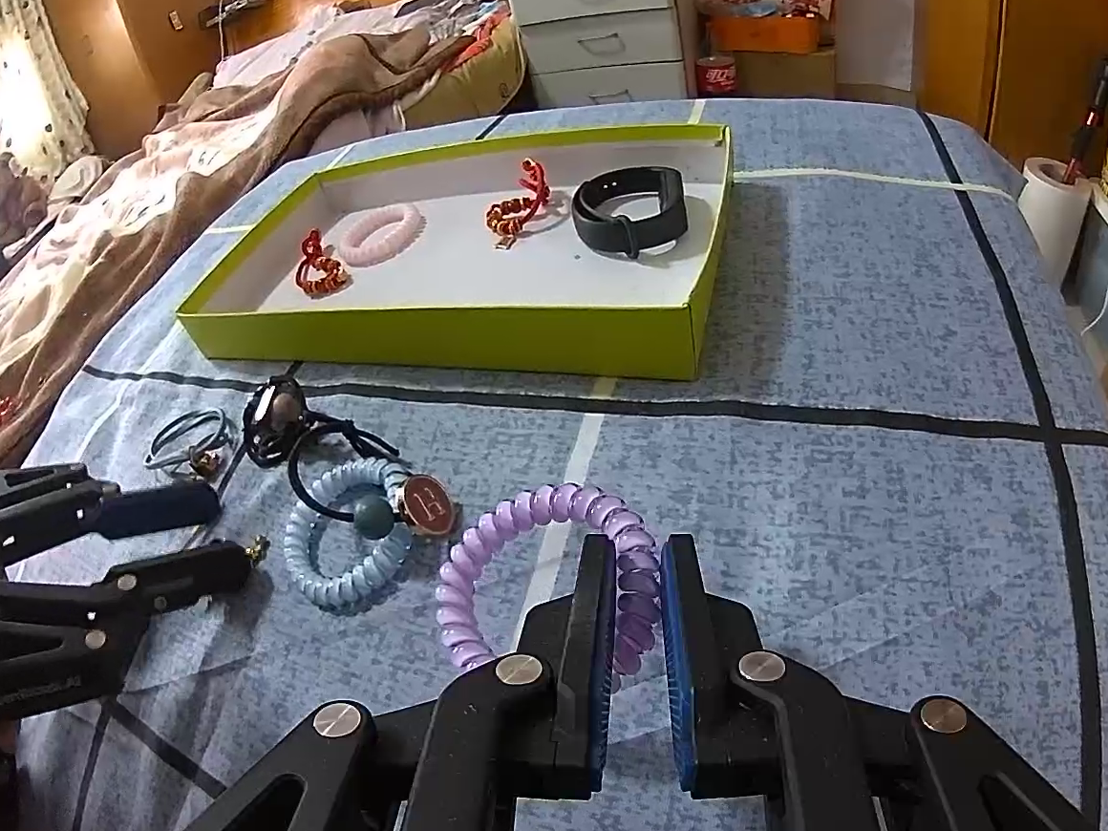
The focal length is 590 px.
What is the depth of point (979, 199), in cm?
25.6
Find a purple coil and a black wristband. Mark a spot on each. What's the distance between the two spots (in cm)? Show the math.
Purple coil: at (585, 505), depth ≈ 13.8 cm
Black wristband: at (612, 233), depth ≈ 24.9 cm
Difference in the image plane ≈ 9.9 cm
Depth difference = 24.9 − 13.8 = 11.1 cm
Total distance = √(difference in the image plane² + depth difference²) = √(9.9² + 11.1²) = 14.9 cm
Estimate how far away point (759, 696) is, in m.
0.07
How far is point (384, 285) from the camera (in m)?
0.28
